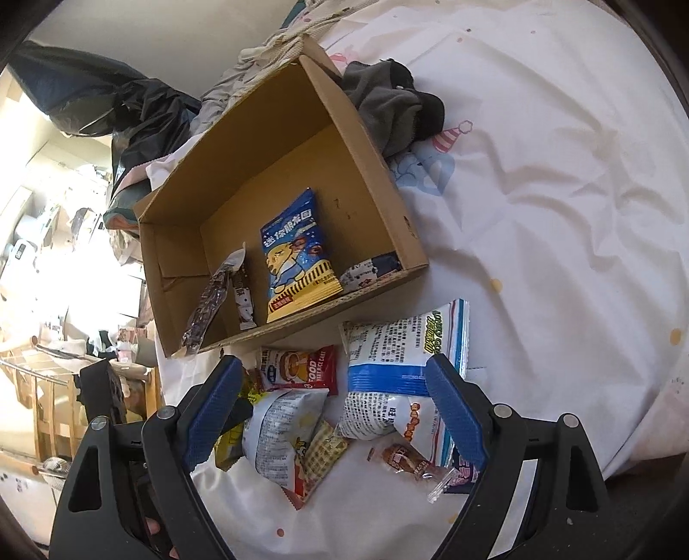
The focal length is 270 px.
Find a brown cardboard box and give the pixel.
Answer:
[370, 160]

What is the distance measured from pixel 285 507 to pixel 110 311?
2.75 meters

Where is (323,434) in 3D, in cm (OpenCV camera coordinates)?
(-0.9, 12.6, 20.3)

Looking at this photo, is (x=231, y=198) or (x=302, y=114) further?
(x=231, y=198)

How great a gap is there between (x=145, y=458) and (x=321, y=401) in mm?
167

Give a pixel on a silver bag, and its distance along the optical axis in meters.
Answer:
(284,427), 0.179 meters

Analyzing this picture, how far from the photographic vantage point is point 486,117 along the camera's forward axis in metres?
0.19

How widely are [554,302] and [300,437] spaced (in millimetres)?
219

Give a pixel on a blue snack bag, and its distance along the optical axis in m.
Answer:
(297, 254), 0.230 m

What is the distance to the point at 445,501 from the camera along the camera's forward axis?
0.428 feet

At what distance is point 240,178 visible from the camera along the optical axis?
28.8 centimetres

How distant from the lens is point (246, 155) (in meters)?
0.25

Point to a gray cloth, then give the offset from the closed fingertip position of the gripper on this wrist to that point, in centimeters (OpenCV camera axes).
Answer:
(388, 112), offset (5.3, -20.9, 8.9)

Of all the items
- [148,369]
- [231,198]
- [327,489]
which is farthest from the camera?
[148,369]

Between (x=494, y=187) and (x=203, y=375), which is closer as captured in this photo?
(x=494, y=187)

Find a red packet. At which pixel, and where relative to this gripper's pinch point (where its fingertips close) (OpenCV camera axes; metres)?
[302,371], offset (-0.030, 0.041, 0.104)

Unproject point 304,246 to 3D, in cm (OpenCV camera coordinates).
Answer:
(-2.6, -3.5, 22.9)

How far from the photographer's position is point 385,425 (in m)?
0.14

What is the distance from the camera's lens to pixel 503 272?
160 millimetres

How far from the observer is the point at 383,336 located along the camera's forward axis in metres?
0.17

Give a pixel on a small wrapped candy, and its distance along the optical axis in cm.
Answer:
[405,461], 15.2 cm

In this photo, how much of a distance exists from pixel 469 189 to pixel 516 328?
12.2 cm

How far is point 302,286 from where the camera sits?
0.22 meters
